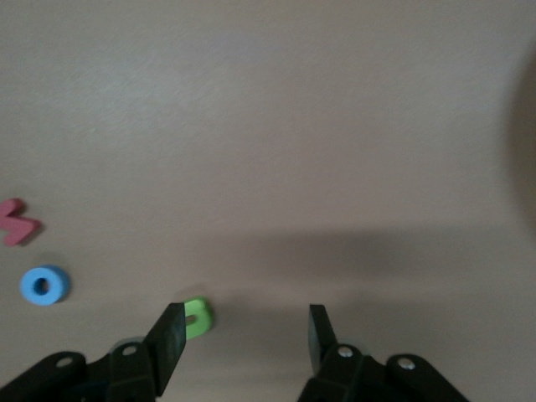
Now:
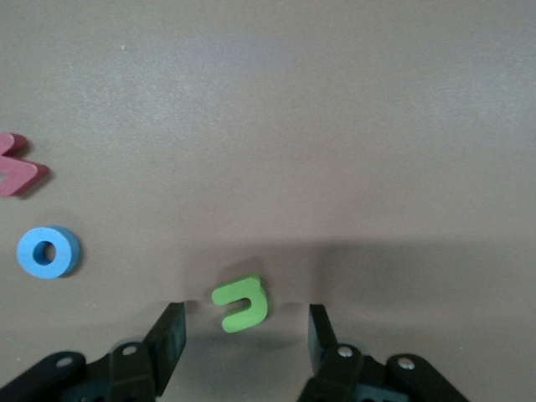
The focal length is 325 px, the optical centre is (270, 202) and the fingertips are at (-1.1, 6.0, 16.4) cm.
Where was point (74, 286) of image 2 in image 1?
[67, 308]
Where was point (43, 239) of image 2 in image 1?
[39, 277]
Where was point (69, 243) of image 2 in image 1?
[60, 277]
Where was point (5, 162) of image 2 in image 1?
[8, 221]
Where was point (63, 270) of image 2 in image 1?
[56, 298]
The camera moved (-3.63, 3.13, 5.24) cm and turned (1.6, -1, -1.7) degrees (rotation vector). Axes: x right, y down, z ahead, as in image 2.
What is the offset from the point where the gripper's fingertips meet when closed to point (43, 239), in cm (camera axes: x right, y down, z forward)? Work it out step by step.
In image 1: (39, 277)
Lens distortion: small
Corrected for the turn = (39, 277) rotated by (-1.6, 1, 1.7) degrees = (44, 279)
Shift in y = 279 − 239 = 40 px
Pixels from centre = 279 − 202 = 77 px
Depth = (focal length × move down − pixels from centre × move ahead) / shift = (325 × 3.13 − 77 × 5.24) / 40 = (1017.25 − 403.48) / 40 = 613.77 / 40 = 15.3 cm
Right of the camera ≈ -10.8 cm
Down from the camera ≈ 1.8 cm
From the fingertips = (right, down, depth) − fingertips = (-10.8, 1.8, 15.3) − (-1.1, 6.0, 16.4) = (-9.7, -4.2, -1.1) cm
Would the fingertips close on that exact spot? no
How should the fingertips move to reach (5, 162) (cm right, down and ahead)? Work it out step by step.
In image 1: (8, 221)
Lens distortion: small
Corrected for the turn = (8, 221) rotated by (-1.6, 1, 1.7) degrees = (16, 222)
Shift in y = 222 − 162 = 60 px
Pixels from centre = 222 − 202 = 20 px
Depth = (focal length × move down − pixels from centre × move ahead) / shift = (325 × 3.13 − 20 × 5.24) / 60 = (1017.25 − 104.8) / 60 = 912.45 / 60 = 15.2 cm
Right of the camera = (x − centre x) × depth / focal length = (5 − 270) × 15.2 / 325 = -12.4 cm
Down from the camera = (y − centre y) × depth / focal length = (162 − 202) × 15.2 / 325 = -1.9 cm
From the fingertips = (right, down, depth) − fingertips = (-12.4, -1.9, 15.2) − (-1.1, 6.0, 16.4) = (-11.3, -7.9, -1.2) cm
Would the fingertips close on that exact spot? no
